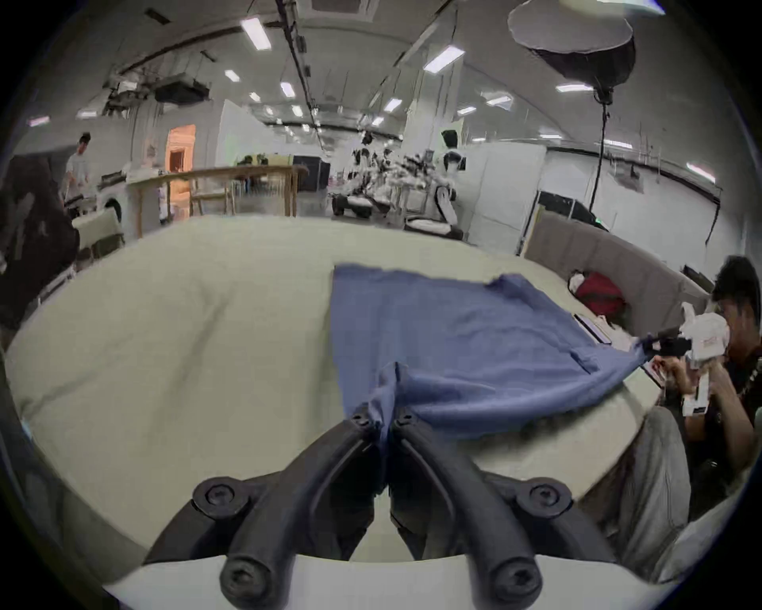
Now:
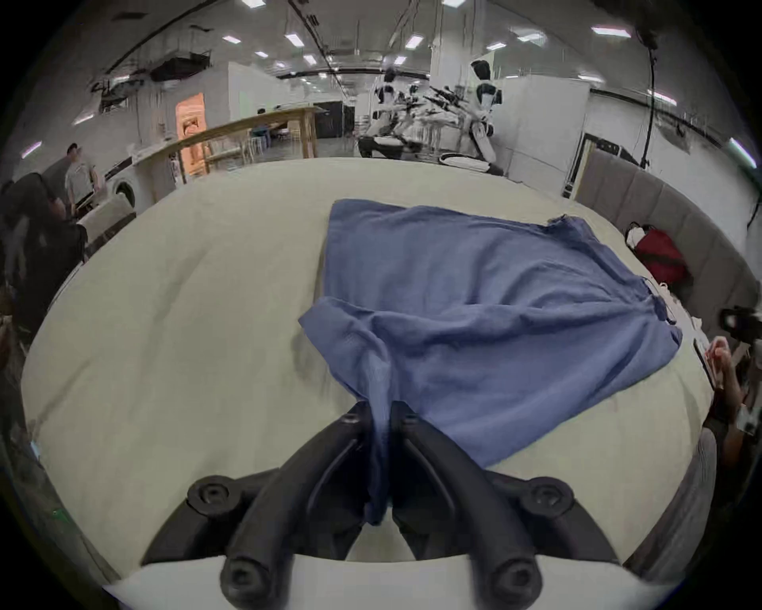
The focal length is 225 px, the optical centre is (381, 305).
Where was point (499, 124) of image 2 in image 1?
[462, 189]
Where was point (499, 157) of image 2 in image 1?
[460, 219]
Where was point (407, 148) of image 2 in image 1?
[377, 208]
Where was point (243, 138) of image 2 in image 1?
[227, 181]
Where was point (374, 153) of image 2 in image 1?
[346, 211]
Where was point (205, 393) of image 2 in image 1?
[270, 380]
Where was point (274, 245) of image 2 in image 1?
[295, 293]
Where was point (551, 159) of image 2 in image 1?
[507, 219]
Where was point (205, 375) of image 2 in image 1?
[267, 370]
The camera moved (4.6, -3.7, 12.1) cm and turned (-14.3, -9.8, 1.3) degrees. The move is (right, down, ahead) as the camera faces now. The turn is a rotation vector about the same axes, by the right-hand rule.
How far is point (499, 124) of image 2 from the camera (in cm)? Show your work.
Match in image 1: (462, 189)
Lens distortion: too large to triangulate
Depth ≈ 235.2 cm
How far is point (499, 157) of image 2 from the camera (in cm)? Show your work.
Match in image 1: (460, 219)
Lens distortion: too large to triangulate
Depth ≈ 262.1 cm
